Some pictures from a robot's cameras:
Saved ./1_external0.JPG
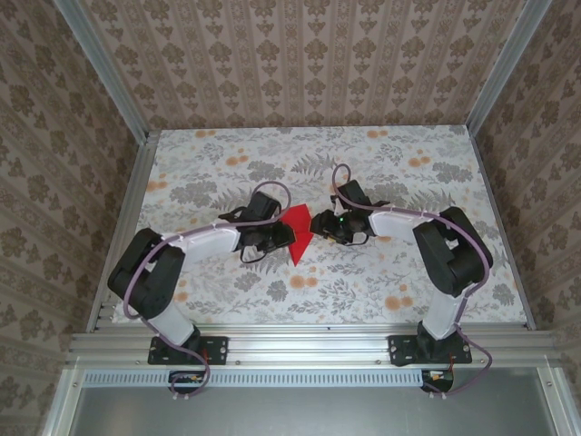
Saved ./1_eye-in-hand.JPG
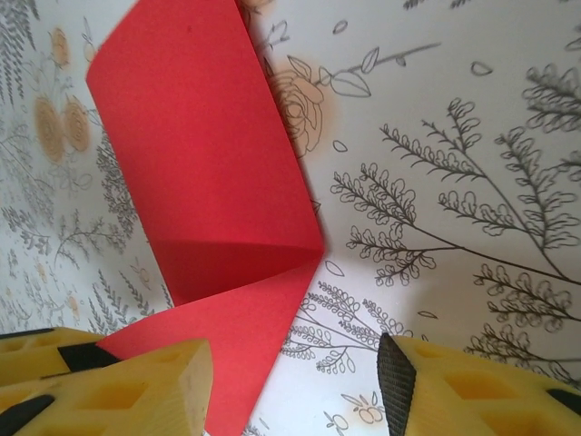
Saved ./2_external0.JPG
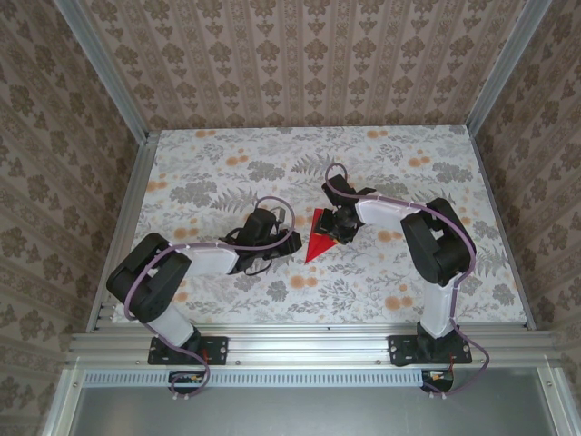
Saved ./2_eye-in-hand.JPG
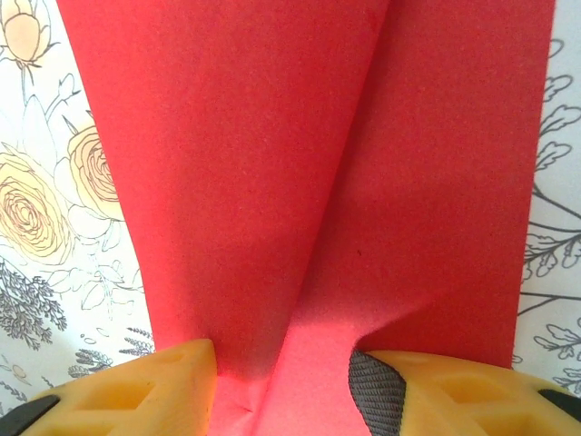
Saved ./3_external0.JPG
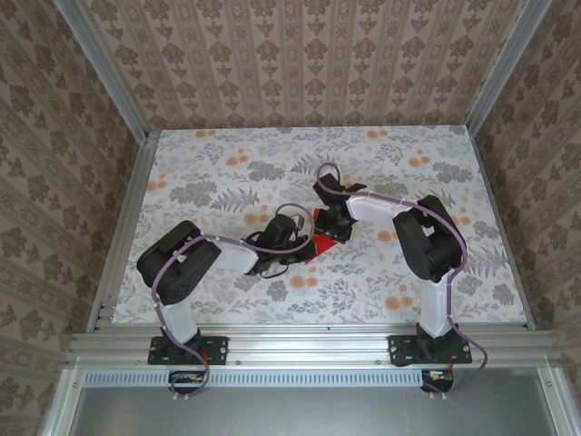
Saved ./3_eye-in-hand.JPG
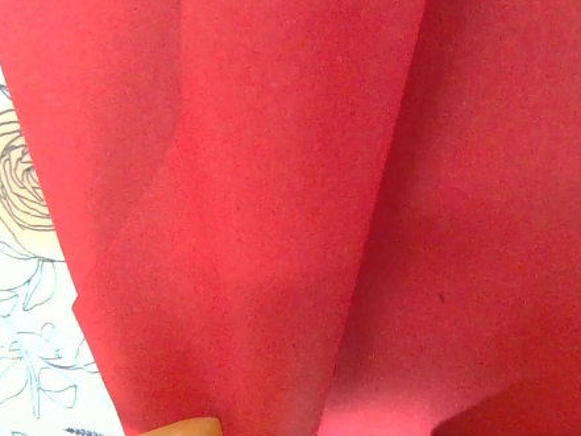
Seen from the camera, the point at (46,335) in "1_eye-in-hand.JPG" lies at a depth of 15.6cm.
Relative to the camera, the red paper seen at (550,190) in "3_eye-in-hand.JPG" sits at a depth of 5.6cm.
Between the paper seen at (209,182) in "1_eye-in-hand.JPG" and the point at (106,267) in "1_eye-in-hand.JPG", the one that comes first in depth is the paper seen at (209,182) in "1_eye-in-hand.JPG".
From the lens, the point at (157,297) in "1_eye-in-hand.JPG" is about 18.3cm away.
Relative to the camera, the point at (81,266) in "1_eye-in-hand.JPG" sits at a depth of 24.0cm.
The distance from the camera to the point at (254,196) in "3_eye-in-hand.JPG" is 6.7cm.
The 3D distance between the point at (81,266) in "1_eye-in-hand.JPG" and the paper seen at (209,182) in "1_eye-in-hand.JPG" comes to 16.4cm.
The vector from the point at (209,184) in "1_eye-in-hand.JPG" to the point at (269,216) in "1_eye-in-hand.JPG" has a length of 2.9cm.
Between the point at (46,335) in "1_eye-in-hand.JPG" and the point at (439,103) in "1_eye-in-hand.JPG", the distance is 18.0cm.
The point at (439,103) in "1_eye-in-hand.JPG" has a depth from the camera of 8.0cm.
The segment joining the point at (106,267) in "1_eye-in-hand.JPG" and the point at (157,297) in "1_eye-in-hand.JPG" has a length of 5.4cm.
